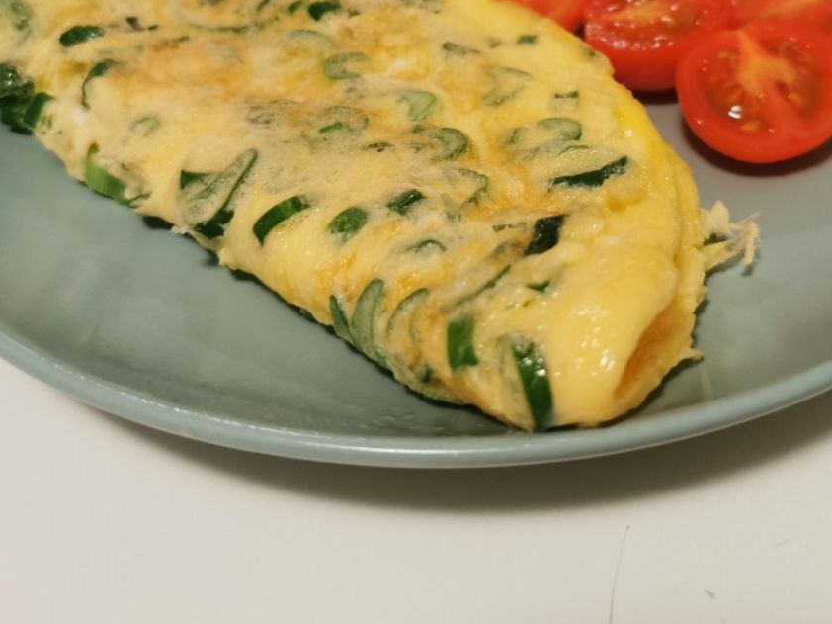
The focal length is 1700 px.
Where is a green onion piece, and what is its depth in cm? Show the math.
Location: (534, 382)
Edge pixels: (523, 339), (545, 427)
Size in pixels = √((545 − 523)² + (427 − 339)²) = 91 px
True size ≈ 1.5 cm
Depth = focal length × true size / size in pixels = 1700 × 1.5 / 91 = 28.0 cm
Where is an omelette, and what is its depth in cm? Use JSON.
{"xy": [364, 160], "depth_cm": 32.6}
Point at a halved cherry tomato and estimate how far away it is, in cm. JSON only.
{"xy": [765, 89], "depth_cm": 35.7}
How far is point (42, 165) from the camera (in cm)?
36.0
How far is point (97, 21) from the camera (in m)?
0.368
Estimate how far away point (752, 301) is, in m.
0.317
